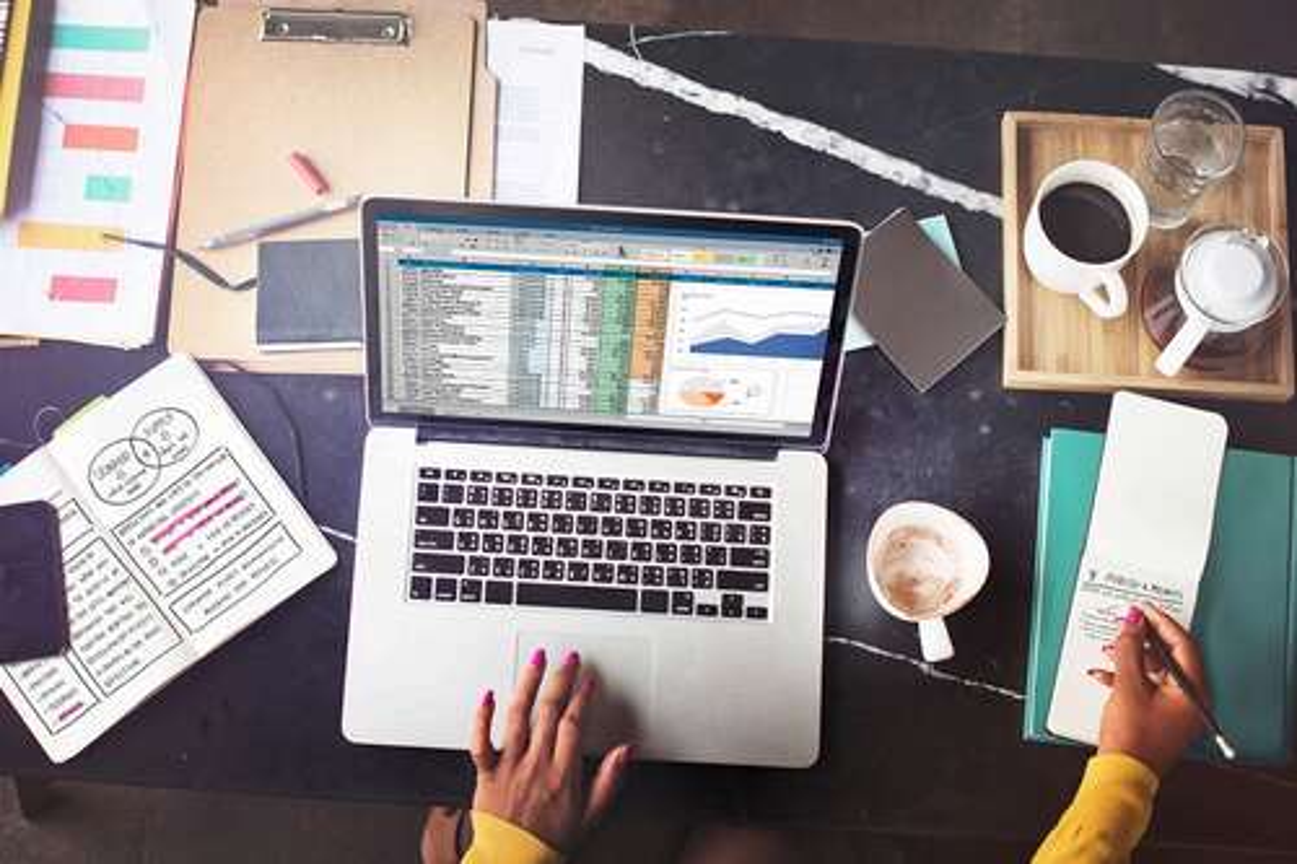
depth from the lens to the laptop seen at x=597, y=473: Close to 1.36 metres.
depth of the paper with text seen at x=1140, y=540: The camera is 1.36 metres from the paper with text seen at x=1140, y=540.
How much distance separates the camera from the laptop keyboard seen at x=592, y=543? It's 1.35 metres away.
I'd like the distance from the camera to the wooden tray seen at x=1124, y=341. Maybe 1.40 metres.
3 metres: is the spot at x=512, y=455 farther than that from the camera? no
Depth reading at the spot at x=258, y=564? Somewhere near 1.35 metres.
